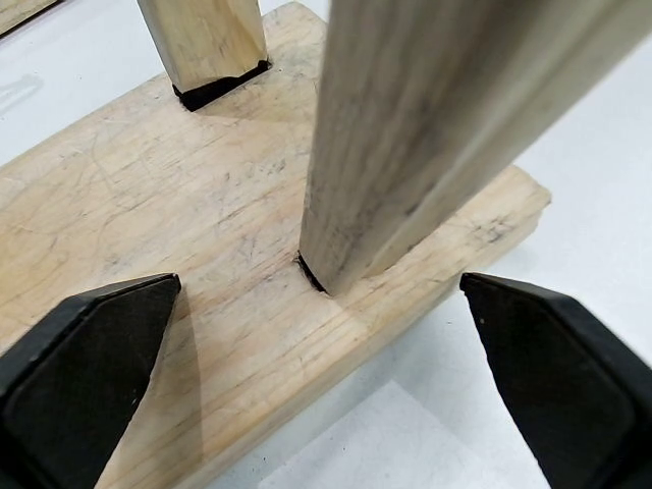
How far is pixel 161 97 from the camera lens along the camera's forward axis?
0.445ft

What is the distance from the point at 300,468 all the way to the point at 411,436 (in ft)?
0.121

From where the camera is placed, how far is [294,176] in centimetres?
11.4

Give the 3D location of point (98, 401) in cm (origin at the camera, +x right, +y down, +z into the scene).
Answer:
(-4.7, 2.9, 6.5)

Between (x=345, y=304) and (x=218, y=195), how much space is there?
63 millimetres

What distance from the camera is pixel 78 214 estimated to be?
0.117m

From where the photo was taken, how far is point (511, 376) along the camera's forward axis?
2.91 inches

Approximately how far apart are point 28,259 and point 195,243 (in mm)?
63

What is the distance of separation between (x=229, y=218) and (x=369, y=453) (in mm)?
91

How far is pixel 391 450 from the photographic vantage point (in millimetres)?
97

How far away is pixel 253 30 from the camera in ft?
0.434

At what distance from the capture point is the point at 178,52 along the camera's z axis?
0.122m

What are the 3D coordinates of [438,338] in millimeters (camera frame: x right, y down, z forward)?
(40, 26, 108)

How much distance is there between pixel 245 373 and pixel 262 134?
9.0cm

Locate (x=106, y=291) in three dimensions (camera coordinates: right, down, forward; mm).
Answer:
(-50, 6, 72)

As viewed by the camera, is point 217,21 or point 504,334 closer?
point 504,334

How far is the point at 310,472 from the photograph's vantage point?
9.8 centimetres

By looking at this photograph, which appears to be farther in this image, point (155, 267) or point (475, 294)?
point (155, 267)

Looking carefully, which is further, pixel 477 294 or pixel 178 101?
pixel 178 101

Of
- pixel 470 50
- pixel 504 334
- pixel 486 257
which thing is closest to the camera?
pixel 470 50

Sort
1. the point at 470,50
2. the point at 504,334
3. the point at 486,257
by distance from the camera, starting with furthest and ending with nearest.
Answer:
the point at 486,257 → the point at 504,334 → the point at 470,50

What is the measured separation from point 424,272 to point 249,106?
98 millimetres

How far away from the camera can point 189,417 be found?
0.280ft
